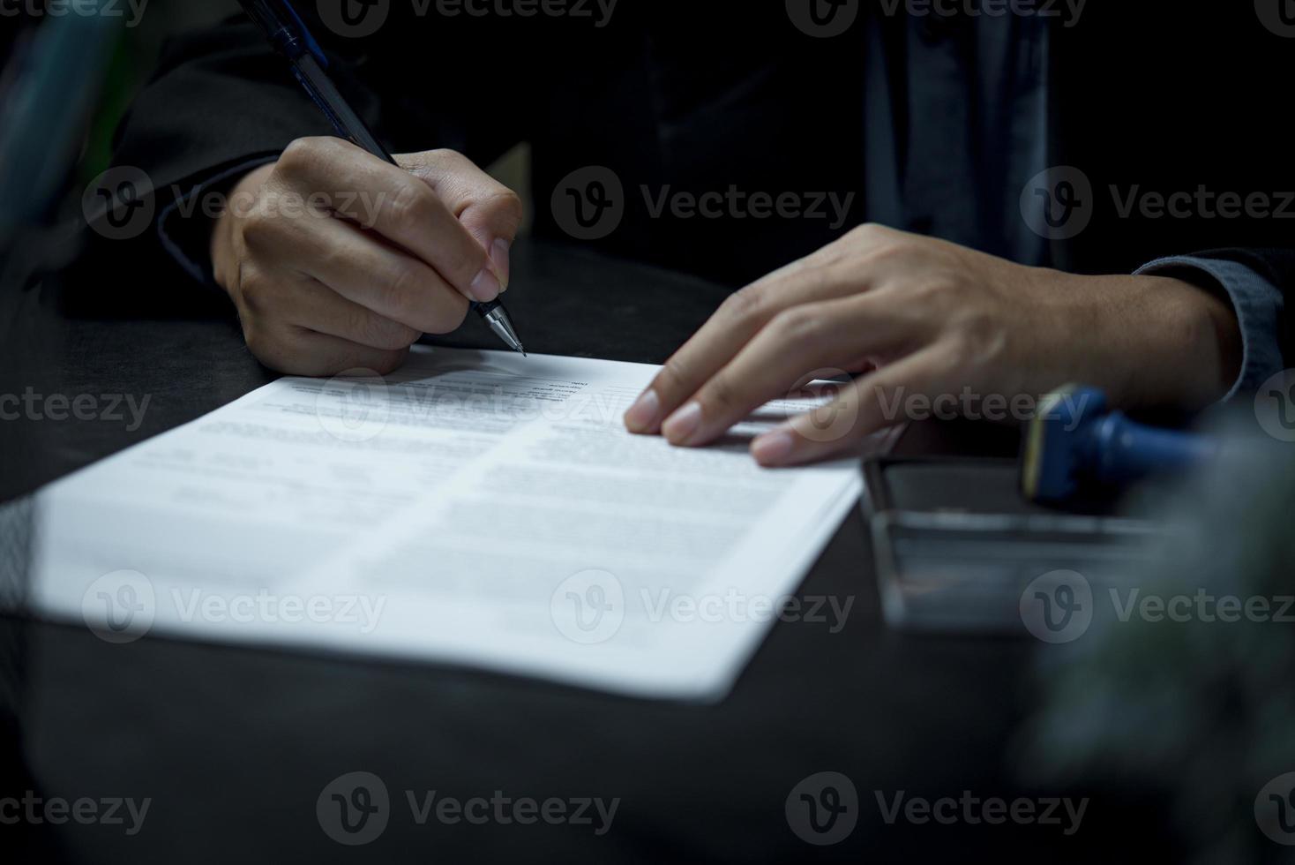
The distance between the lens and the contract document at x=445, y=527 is 437 mm.
